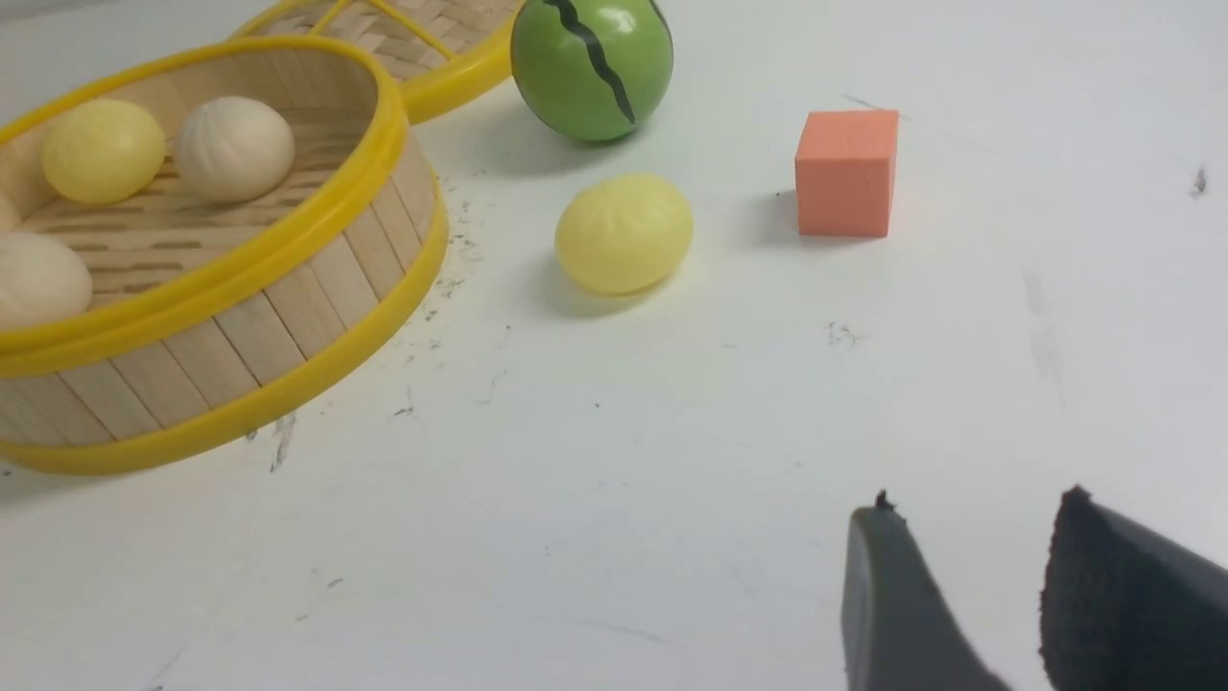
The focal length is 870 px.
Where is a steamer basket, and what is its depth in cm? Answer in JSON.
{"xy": [257, 291], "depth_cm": 29.8}
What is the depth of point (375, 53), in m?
0.473
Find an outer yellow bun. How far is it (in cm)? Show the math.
Location: (625, 231)
Endpoints: (561, 263), (688, 204)
Apparent size = √((688 − 561)² + (263 − 204)²) = 140 px
True size ≈ 5.2 cm
Depth = focal length × true size / apparent size = 870 × 5.2 / 140 = 32.3 cm
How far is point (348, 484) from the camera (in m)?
0.297
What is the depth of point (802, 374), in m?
0.284
